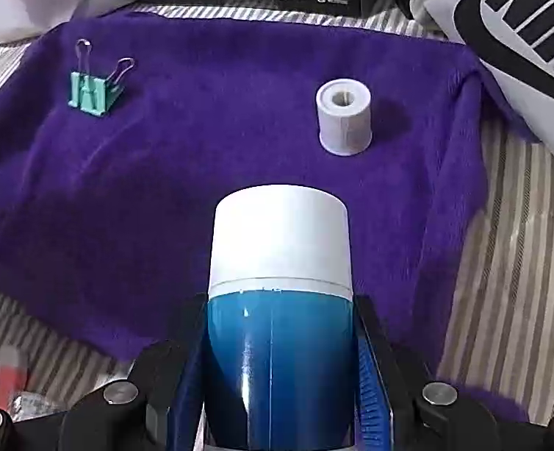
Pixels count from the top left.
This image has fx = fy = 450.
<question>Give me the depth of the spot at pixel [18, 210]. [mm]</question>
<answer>approximately 266mm</answer>
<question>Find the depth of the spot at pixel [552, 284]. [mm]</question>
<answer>approximately 189mm</answer>
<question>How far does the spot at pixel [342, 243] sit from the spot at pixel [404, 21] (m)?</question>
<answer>approximately 0.262m</answer>
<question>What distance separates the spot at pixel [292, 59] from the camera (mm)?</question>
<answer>approximately 269mm</answer>
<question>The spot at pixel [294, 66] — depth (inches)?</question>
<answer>approximately 10.6in</answer>
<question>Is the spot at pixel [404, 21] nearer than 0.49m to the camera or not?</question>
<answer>yep</answer>
